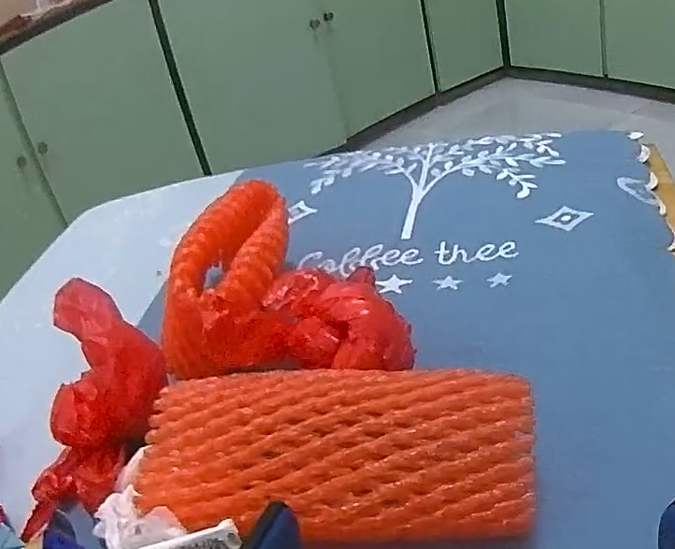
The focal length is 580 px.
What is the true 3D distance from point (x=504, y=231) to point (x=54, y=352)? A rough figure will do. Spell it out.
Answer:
thirty centimetres
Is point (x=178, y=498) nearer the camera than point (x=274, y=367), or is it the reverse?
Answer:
point (x=178, y=498)
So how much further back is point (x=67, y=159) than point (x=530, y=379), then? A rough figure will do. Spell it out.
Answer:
one hundred fourteen centimetres
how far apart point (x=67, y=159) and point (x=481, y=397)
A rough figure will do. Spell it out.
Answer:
one hundred forty-six centimetres
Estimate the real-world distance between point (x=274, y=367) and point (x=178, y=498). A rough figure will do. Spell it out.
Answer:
eight centimetres
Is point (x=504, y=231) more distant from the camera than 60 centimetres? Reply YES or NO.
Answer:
NO
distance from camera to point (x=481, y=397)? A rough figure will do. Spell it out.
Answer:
seventeen centimetres
